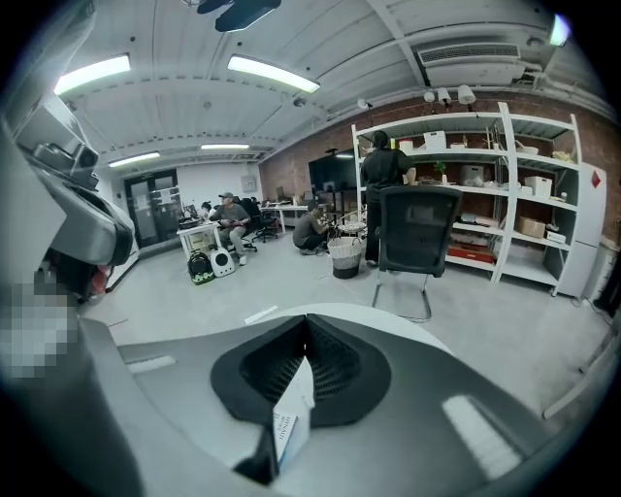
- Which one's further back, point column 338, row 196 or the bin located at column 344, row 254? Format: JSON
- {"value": "point column 338, row 196"}
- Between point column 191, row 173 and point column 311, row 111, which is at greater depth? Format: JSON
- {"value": "point column 191, row 173"}
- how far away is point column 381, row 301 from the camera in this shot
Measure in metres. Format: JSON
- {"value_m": 1.19}
